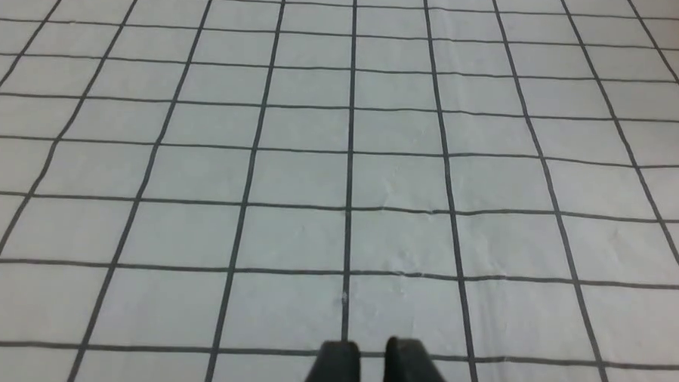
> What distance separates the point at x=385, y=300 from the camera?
I'd say 11.8 inches.
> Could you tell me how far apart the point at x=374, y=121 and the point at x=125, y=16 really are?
I get 8.1 inches.
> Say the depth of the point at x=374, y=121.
Looks like 15.8 inches.
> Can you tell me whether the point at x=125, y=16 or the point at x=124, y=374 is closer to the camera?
That would be the point at x=124, y=374.
